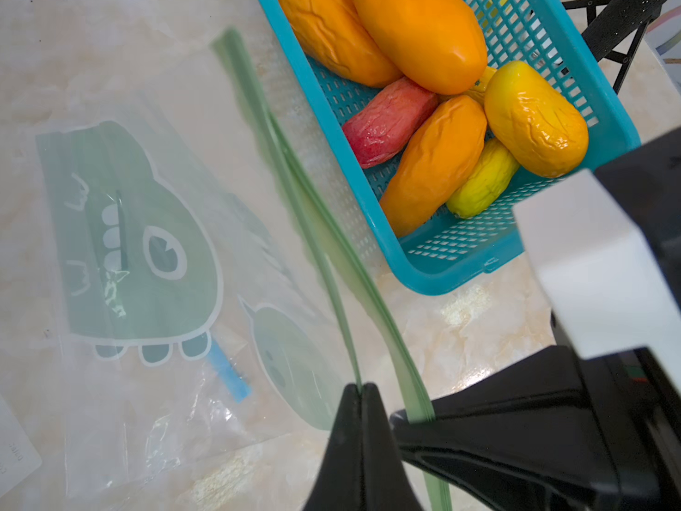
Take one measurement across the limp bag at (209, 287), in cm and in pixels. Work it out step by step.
Real size ≈ 32.4 cm
Edge pixels: (159, 76), (247, 444)
Size in the image = √((247 - 159)² + (444 - 76)²) = 378 px
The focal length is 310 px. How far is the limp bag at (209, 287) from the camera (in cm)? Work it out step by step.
Distance = focal length × real size / size in the image = 310 × 32.4 / 378 = 26.6 cm
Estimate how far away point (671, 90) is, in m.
0.458
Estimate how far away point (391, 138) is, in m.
0.286
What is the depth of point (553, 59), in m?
0.299
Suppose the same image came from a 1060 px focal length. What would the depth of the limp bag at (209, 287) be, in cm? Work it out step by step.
Distance = focal length × real size / size in the image = 1060 × 32.4 / 378 = 90.9 cm
